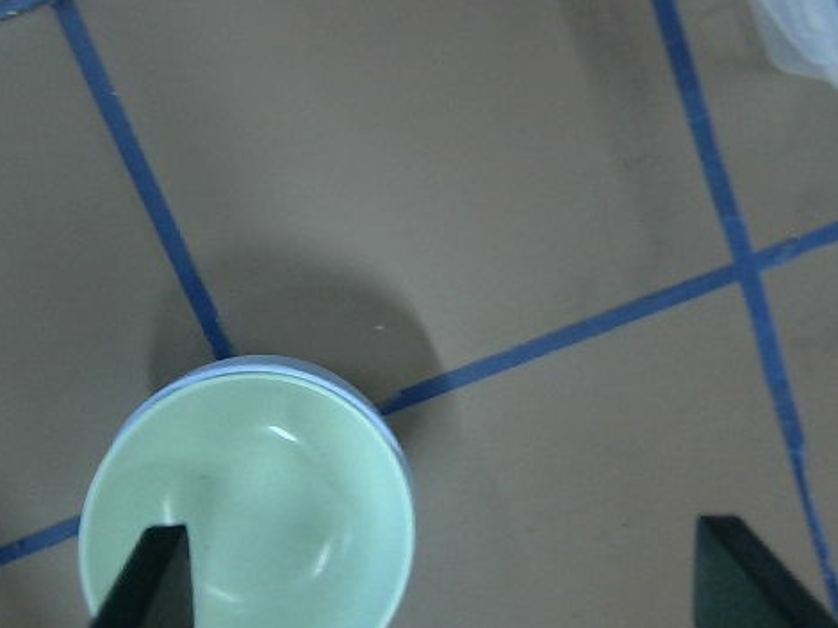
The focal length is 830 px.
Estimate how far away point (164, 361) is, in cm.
40.5
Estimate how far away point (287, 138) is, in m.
0.379
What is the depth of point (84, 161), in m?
0.380
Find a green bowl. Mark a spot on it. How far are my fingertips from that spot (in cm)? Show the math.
Where the fingertips would meet: at (437, 539), depth: about 16.0 cm
Green bowl: at (250, 537), depth: about 40.1 cm
Ahead = object depth - fingertip depth = 40.1 - 16.0 = 24.1 cm
Right of the fingertips: about -7.3 cm
Down from the fingertips: about 8.6 cm
Total distance = sqrt(ahead^2 + right^2 + down^2) = sqrt(24.1^2 + (-7.3)^2 + 8.6^2) = 26.6 cm
